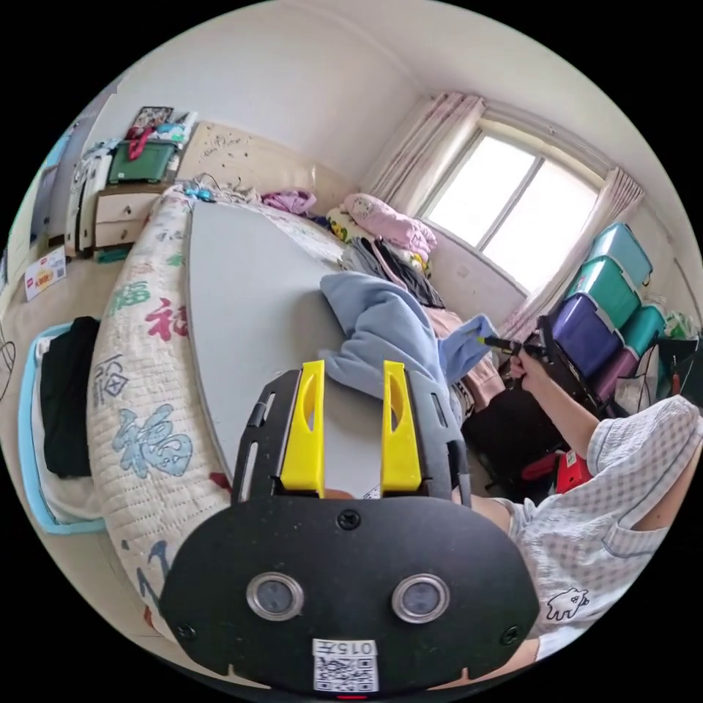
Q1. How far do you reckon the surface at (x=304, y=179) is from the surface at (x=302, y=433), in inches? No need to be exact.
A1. roughly 89 in

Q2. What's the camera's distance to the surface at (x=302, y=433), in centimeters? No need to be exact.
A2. roughly 8 cm

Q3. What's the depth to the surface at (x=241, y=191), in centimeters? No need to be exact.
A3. roughly 104 cm

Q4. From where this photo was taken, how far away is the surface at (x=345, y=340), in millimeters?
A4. roughly 367 mm

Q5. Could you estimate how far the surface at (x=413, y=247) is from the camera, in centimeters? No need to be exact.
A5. roughly 124 cm

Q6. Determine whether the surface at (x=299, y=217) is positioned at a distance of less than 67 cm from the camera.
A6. no

